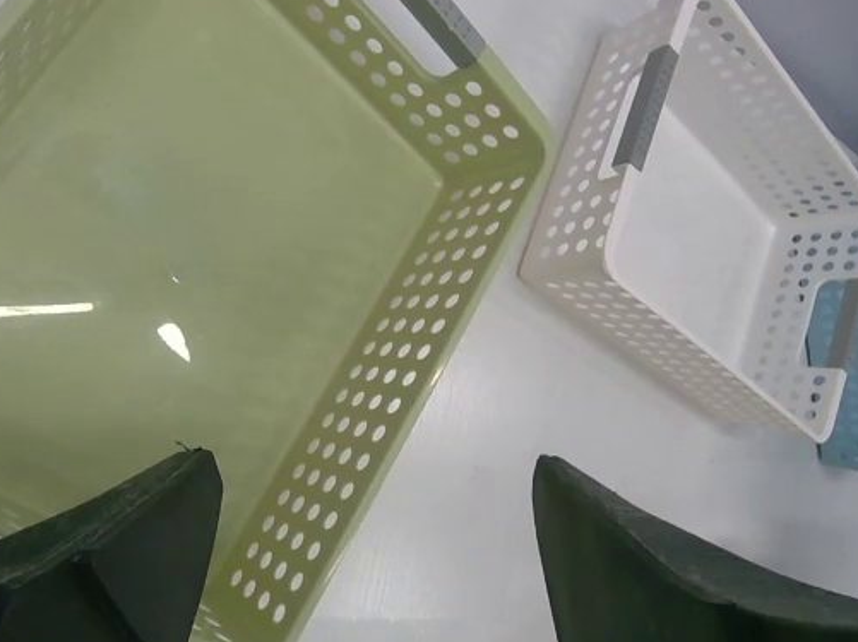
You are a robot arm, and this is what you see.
The gap between the jaw tips and the green perforated basket at <386, 368> is about 19 cm.
